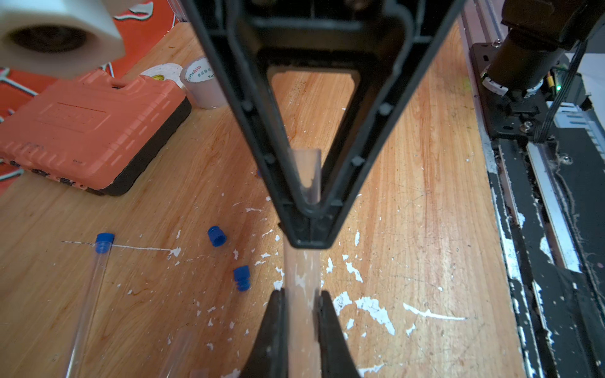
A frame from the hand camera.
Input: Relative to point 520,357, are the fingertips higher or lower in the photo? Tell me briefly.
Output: The fingertips are higher in the photo.
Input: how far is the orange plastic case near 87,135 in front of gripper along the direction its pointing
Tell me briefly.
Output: Around 23.2 centimetres to go.
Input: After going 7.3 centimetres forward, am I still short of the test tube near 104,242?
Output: yes
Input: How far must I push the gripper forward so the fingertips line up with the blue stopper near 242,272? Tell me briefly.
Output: Approximately 9.4 centimetres.
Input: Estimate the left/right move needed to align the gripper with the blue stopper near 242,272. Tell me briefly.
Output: 6.6 centimetres to the left, more or less.
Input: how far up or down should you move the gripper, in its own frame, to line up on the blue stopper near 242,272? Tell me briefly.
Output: Shift 8.8 centimetres down.
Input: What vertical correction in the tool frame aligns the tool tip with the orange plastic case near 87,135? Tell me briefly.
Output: Roughly 0.8 centimetres up.
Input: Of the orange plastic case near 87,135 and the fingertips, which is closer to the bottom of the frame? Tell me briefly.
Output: The fingertips are nearer the bottom of the frame than the orange plastic case near 87,135.
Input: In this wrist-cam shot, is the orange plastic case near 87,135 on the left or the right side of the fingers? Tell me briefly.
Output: The orange plastic case near 87,135? left.
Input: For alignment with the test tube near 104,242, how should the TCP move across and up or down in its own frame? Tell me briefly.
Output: Move 24.8 centimetres to the left and 9.0 centimetres down.
